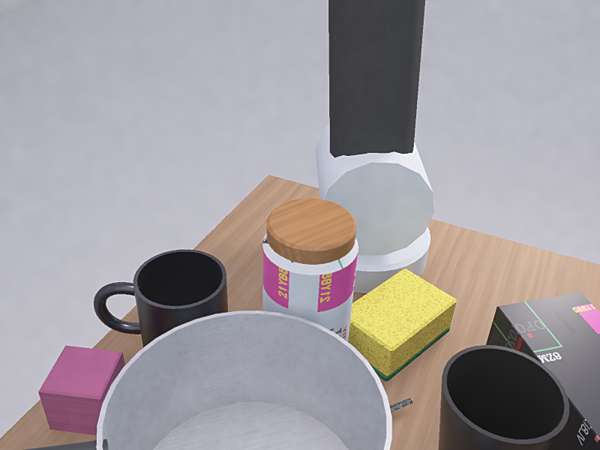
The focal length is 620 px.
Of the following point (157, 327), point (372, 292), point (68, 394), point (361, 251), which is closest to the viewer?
point (68, 394)

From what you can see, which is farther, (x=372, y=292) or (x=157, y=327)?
(x=372, y=292)

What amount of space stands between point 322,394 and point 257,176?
1.556 metres

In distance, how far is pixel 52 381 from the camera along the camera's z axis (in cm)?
43.9

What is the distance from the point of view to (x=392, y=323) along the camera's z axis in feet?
1.664

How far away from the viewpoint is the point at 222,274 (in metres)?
0.497

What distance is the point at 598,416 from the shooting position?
0.406 meters

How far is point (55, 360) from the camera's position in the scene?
1.324m

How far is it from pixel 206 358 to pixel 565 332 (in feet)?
0.885

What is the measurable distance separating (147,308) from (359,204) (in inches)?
7.92

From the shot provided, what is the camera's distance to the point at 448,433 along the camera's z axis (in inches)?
15.51

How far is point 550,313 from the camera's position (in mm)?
485

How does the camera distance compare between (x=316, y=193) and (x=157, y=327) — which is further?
(x=316, y=193)

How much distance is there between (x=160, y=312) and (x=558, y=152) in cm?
201.6

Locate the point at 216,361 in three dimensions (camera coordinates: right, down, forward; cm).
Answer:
(-6.1, 9.9, 44.9)

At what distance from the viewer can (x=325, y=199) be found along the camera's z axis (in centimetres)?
54.0

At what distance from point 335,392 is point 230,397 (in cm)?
8.7

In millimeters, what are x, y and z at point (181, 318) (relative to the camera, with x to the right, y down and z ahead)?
(-89, 70, 465)

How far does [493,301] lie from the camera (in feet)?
1.939

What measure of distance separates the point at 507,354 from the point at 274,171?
1.623 meters

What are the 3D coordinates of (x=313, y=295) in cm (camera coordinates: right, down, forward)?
(0.9, 4.8, 42.3)

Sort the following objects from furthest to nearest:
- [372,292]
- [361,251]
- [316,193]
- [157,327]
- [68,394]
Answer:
[316,193]
[361,251]
[372,292]
[157,327]
[68,394]
